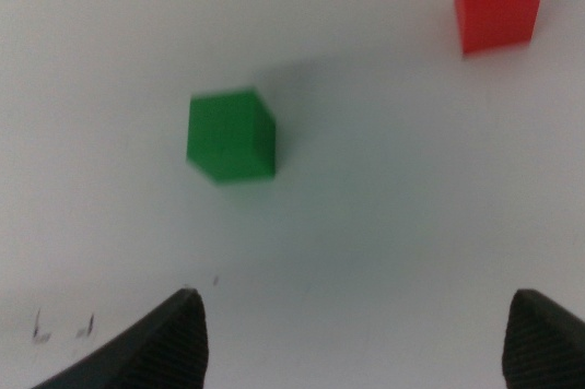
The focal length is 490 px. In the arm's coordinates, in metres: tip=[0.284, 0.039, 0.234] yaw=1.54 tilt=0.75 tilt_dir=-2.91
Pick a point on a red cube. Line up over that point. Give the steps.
Red cube: at (496, 21)
Spot straight below the gripper: (421, 367)
Gap right in the picture ~ 0.069 m
Gap up in the picture ~ 0.232 m
Picture right, in the arm's axes = (cos(yaw), sin(yaw)) = (cos(1.54), sin(1.54)) = (0.031, 1.000)
Picture up, in the arm's axes = (-sin(yaw), cos(yaw)) = (-1.000, 0.031)
Move = gap right * picture right + gap up * picture up = 0.069 * (0.031, 1.000) + 0.232 * (-1.000, 0.031) = (-0.230, 0.076) m
Goal = tip + move = (0.284, 0.039) + (-0.230, 0.076) = (0.054, 0.115) m
Distance to move = sqrt((-0.230)**2 + 0.076**2) = 0.242 m
Lined up already (within 0.02 m)? 0.242 >= 0.02, so no
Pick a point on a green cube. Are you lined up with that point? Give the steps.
Green cube: at (232, 121)
Spot straight below the gripper: (421, 367)
Gap right in the picture ~ -0.117 m
Gap up in the picture ~ 0.159 m
Picture right, in the arm's axes = (cos(yaw), sin(yaw)) = (cos(1.54), sin(1.54)) = (0.031, 1.000)
Picture up, in the arm's axes = (-sin(yaw), cos(yaw)) = (-1.000, 0.031)
Move = gap right * picture right + gap up * picture up = -0.117 * (0.031, 1.000) + 0.159 * (-1.000, 0.031) = (-0.163, -0.112) m
Goal = tip + move = (0.284, 0.039) + (-0.163, -0.112) = (0.121, -0.073) m
Distance to move = sqrt((-0.163)**2 + (-0.112)**2) = 0.198 m
Lined up (within 0.02 m)? 0.198 >= 0.02, so no
